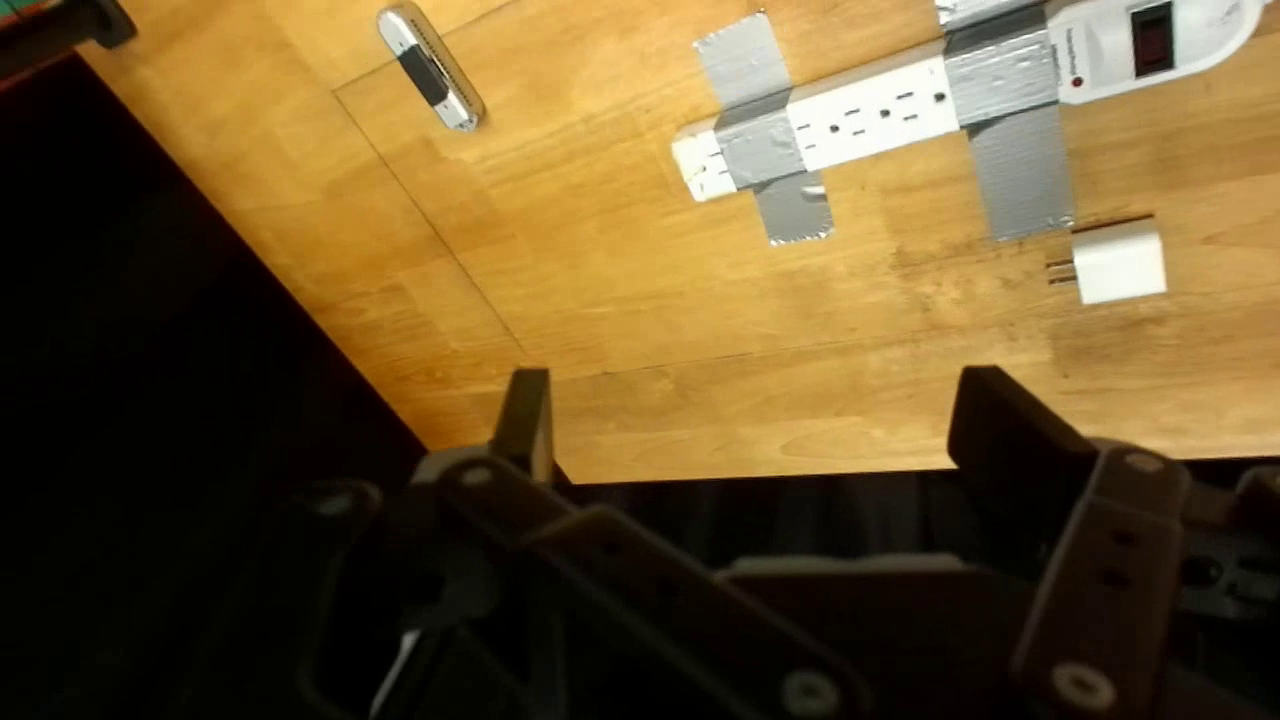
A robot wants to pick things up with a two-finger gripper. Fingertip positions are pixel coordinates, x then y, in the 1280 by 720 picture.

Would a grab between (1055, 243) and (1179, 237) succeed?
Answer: Yes

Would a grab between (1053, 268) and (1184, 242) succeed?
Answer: Yes

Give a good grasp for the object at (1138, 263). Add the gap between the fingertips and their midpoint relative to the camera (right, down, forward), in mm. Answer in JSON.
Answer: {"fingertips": [[1055, 266], [1181, 244]], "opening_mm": 64, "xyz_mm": [284, -65, 442]}

